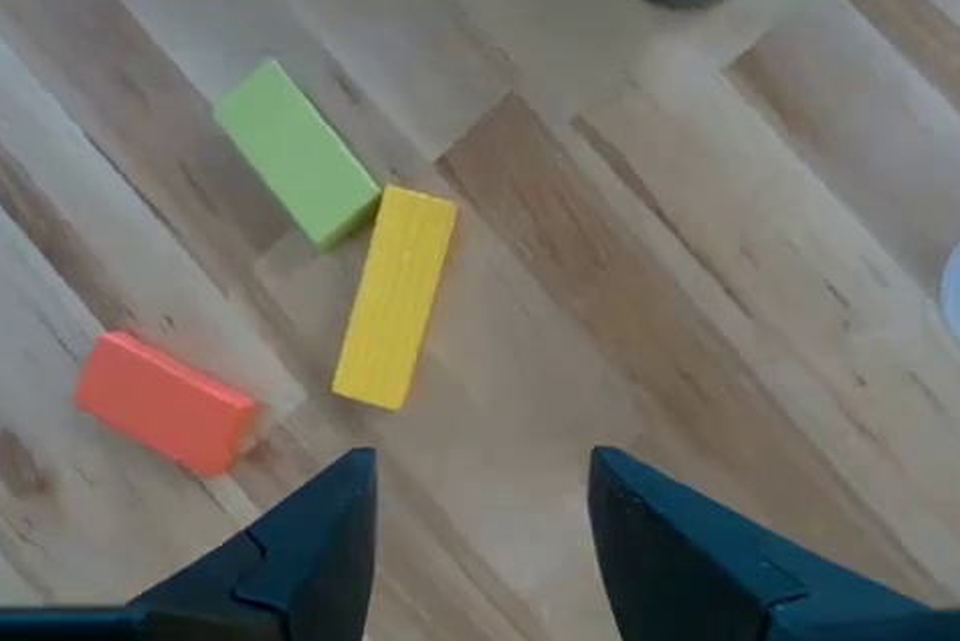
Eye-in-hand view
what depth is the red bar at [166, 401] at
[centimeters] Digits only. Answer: 23.4
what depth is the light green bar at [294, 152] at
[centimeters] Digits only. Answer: 22.4
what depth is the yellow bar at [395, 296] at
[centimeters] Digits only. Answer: 22.3
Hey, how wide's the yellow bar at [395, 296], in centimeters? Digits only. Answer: 2.6
